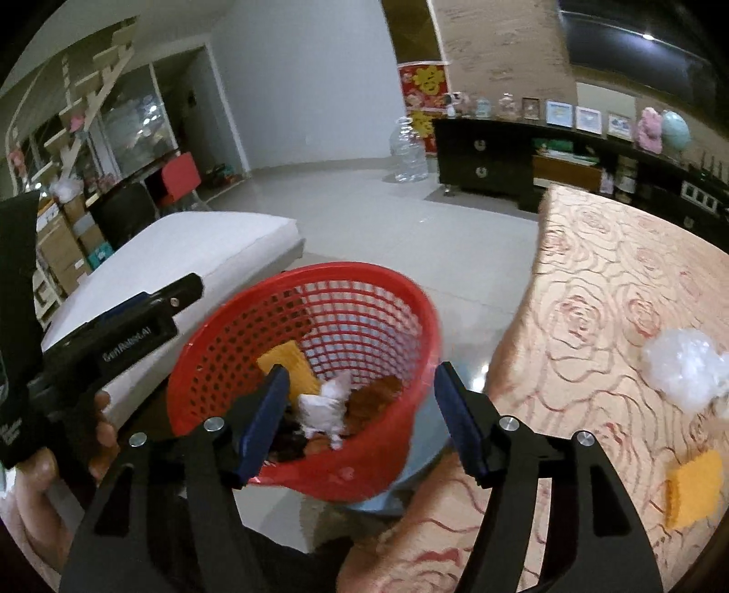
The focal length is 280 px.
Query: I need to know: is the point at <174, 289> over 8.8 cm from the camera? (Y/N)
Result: Y
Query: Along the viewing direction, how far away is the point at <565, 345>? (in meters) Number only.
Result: 0.204
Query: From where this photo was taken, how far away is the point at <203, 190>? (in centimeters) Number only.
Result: 345.4
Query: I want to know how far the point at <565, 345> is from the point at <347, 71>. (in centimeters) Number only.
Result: 226.2
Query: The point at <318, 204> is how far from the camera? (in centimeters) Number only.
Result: 174.0
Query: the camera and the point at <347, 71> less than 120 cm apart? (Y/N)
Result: N
